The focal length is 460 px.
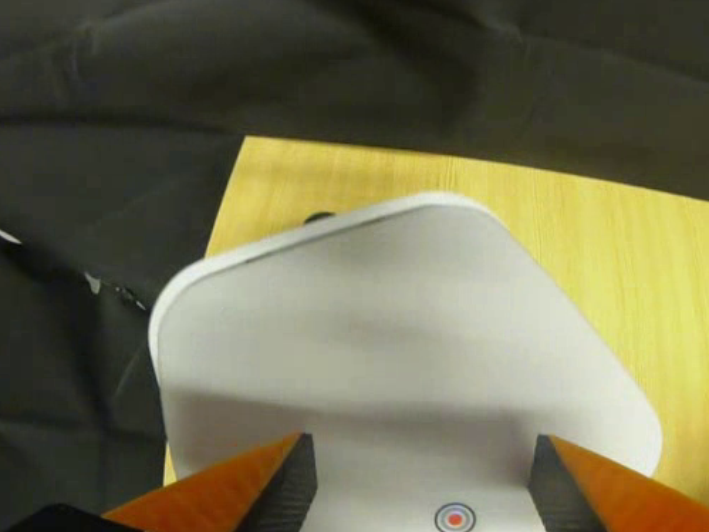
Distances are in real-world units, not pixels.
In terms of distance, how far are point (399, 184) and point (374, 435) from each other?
480mm

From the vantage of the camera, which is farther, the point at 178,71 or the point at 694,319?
the point at 694,319

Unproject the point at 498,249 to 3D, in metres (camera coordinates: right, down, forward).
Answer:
(0.082, -0.011, 0.252)

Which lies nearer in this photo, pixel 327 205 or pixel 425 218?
pixel 425 218

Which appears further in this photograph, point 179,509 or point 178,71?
point 178,71

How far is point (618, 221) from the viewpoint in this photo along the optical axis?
23.89 inches

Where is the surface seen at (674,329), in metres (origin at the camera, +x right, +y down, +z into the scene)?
(0.462, 0.109, 0.540)

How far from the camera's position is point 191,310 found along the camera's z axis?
0.796 feet

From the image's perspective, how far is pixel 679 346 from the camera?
52.9 cm

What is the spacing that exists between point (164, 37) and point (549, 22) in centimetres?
31.5

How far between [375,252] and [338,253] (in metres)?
0.021

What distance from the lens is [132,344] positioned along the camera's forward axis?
84.7 cm

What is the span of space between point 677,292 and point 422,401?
0.574 m

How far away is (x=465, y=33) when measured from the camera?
0.305 meters

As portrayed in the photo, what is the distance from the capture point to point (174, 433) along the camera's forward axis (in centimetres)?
21.1

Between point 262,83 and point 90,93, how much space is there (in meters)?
0.185

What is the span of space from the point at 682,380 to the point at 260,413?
0.602m

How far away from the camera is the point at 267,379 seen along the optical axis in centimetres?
22.0

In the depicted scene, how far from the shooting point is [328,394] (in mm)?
213

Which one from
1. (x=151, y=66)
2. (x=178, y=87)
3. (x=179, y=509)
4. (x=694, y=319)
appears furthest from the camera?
(x=694, y=319)

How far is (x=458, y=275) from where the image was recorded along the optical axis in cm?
24.3

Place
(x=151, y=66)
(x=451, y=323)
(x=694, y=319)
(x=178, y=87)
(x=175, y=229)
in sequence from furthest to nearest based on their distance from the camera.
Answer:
(x=175, y=229), (x=694, y=319), (x=178, y=87), (x=151, y=66), (x=451, y=323)

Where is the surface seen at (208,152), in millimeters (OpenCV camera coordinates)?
(-206, -174, 591)
